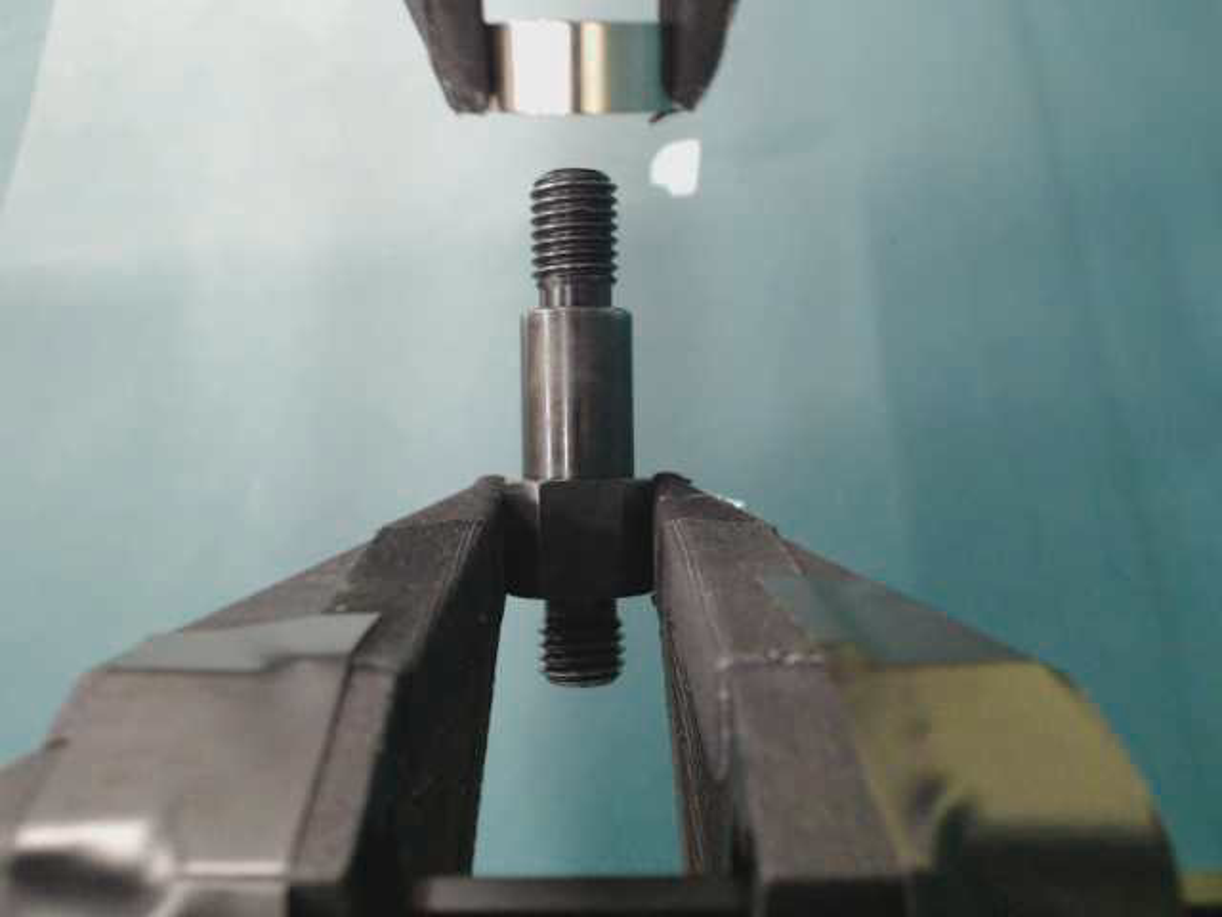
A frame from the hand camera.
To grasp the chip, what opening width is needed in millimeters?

12 mm.

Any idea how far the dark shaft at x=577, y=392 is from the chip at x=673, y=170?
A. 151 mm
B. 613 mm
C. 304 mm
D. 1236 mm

A

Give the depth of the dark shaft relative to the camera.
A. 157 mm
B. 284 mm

A

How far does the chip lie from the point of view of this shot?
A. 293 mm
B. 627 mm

A

